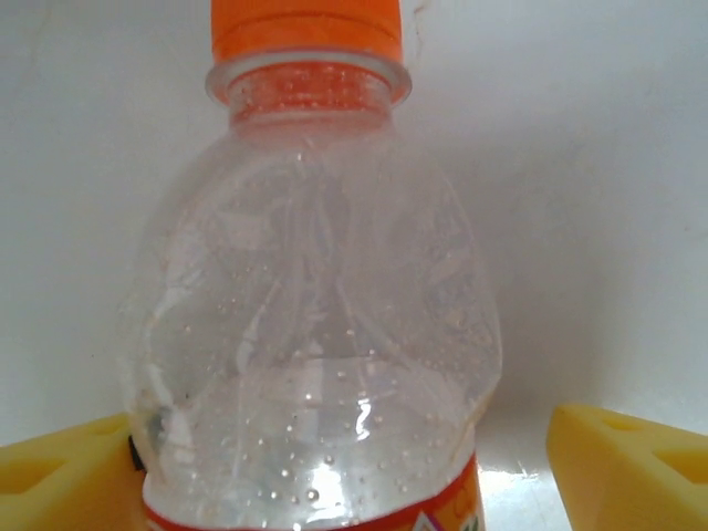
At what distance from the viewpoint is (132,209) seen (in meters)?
0.101

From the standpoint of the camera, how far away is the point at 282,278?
73 millimetres

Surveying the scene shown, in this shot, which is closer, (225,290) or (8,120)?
(225,290)

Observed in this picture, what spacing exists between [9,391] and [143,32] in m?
0.092

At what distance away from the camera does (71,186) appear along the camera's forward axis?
0.330ft

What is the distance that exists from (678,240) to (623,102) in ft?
0.108

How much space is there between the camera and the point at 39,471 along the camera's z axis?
0.234 feet

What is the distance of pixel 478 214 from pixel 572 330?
0.113 feet

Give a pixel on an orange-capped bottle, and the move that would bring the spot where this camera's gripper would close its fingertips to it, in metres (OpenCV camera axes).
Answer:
(315, 332), offset (-0.008, -0.024, -0.024)

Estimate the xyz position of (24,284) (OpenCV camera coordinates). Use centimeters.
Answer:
(-7.9, 0.5, 10.4)

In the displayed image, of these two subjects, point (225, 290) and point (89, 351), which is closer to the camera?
point (225, 290)

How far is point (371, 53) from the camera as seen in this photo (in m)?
0.078

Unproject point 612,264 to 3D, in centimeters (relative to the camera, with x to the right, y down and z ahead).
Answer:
(5.8, 0.0, 9.7)

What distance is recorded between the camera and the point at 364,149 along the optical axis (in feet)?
0.295

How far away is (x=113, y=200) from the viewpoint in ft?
0.330

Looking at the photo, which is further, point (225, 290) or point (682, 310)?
point (682, 310)

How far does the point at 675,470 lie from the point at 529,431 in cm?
3.8

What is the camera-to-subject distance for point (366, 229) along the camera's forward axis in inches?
3.33
